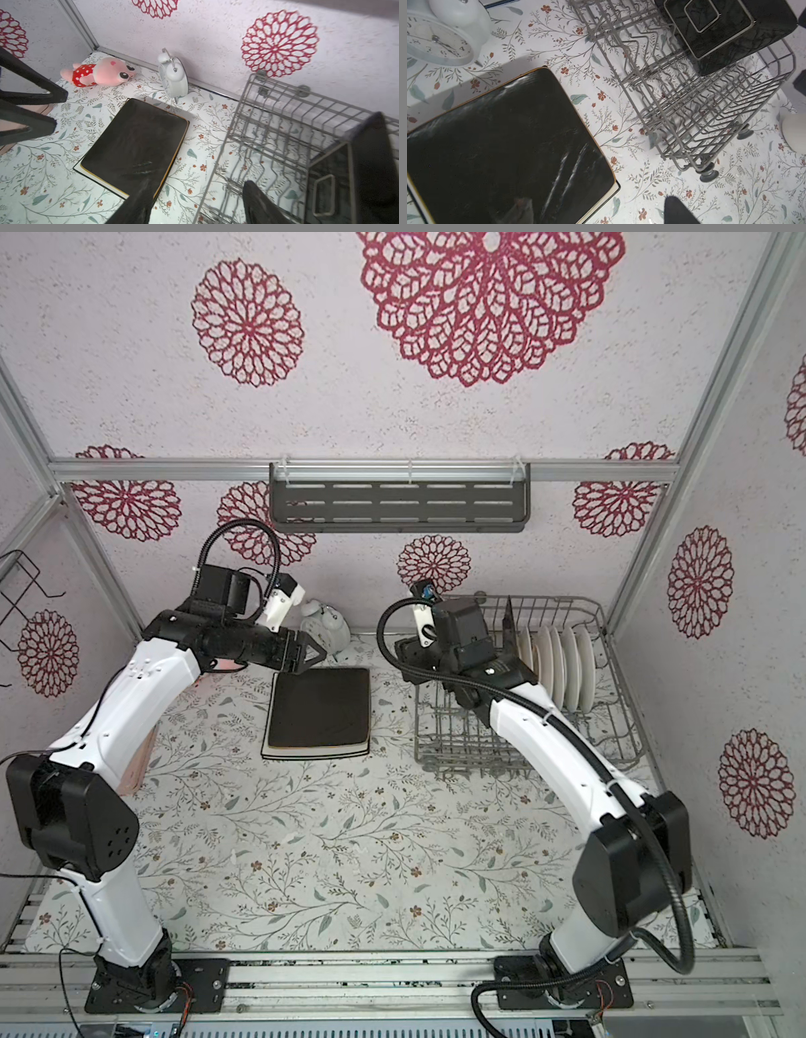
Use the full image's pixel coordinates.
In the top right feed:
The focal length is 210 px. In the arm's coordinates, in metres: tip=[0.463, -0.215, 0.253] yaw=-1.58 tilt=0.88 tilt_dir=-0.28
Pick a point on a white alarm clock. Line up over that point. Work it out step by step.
White alarm clock: pixel (428, 33)
Spot straight below the gripper: (549, 188)
Offset right in the picture ≈ -0.167 m
Offset up in the picture ≈ 0.173 m
Picture right, in the arm's axes = (cos(yaw), sin(yaw)) = (cos(-1.58), sin(-1.58)) = (-0.009, -1.000)
Picture up, in the arm's axes = (-sin(yaw), cos(yaw)) = (1.000, -0.009)
Move = offset right * picture right + offset up * picture up = -0.167 * (-0.009, -1.000) + 0.173 * (1.000, -0.009) = (0.175, 0.165) m
New position = tip + move = (0.463, -0.215) + (0.175, 0.165) = (0.638, -0.050) m
Distance to move = sqrt(0.175^2 + 0.165^2) = 0.241 m
Lined up before moving (within 0.02 m)? 0.241 >= 0.02, so no
